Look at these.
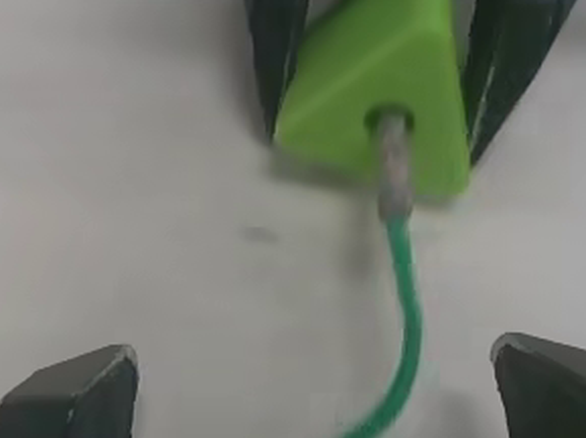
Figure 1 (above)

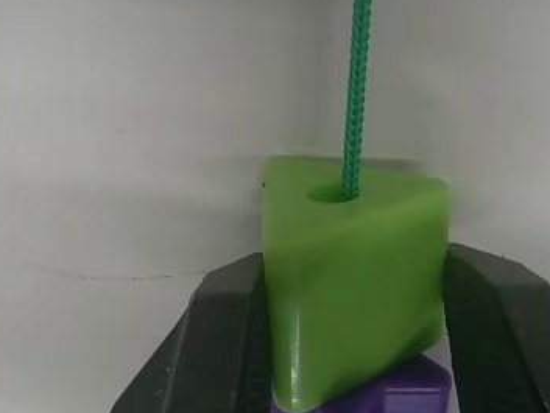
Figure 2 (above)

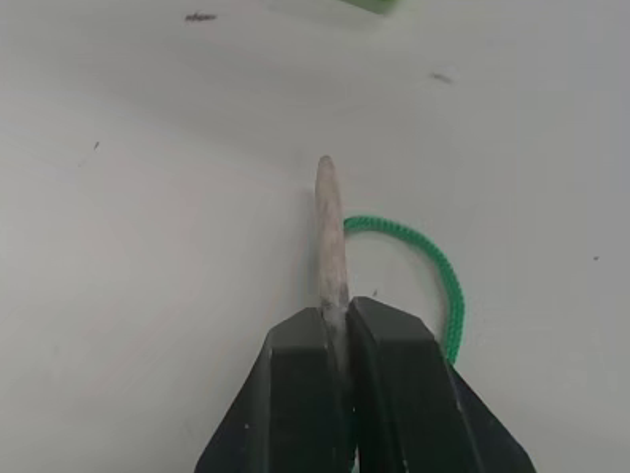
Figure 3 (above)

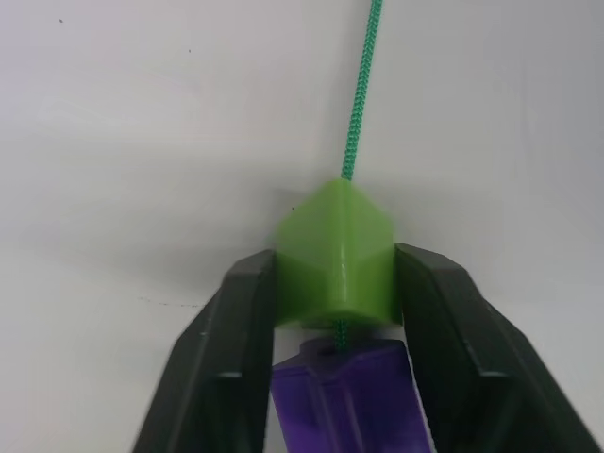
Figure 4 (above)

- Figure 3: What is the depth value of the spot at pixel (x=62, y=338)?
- 4.5 inches
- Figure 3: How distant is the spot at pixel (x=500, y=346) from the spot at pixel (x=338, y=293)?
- 1.6 inches
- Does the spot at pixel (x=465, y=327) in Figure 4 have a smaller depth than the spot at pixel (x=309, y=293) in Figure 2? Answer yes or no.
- yes
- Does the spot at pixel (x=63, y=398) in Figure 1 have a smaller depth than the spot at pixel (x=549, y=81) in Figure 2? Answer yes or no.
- yes
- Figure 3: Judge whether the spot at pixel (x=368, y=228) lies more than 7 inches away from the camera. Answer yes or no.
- no
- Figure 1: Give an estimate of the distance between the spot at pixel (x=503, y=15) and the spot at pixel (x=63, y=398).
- 3.5 inches
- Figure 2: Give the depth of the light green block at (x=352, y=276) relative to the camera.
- 3.4 inches
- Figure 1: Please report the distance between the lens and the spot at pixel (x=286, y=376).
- 4.3 inches
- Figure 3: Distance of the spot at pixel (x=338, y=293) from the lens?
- 3.9 inches
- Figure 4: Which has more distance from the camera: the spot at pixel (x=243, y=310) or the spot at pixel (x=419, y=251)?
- the spot at pixel (x=419, y=251)
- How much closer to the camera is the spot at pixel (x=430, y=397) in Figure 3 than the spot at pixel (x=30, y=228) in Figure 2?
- 2.2 inches
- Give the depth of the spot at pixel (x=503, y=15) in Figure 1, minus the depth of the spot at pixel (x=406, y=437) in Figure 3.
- 2.4 inches
